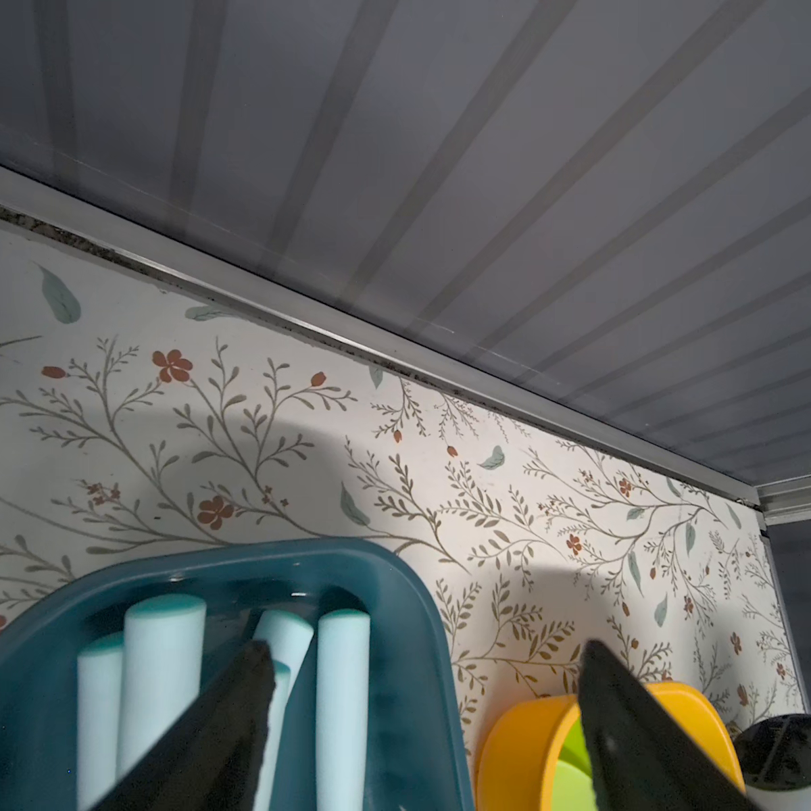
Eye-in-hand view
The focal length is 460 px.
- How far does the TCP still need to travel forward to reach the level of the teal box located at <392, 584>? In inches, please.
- The teal box located at <392, 584> is 3.4 in ahead.
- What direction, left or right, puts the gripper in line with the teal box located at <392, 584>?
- Left for the teal box located at <392, 584>.
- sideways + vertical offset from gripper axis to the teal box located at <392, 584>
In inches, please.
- The sideways and vertical offset from the gripper's axis to the teal box located at <392, 584> is 0.5 in left and 2.9 in down.
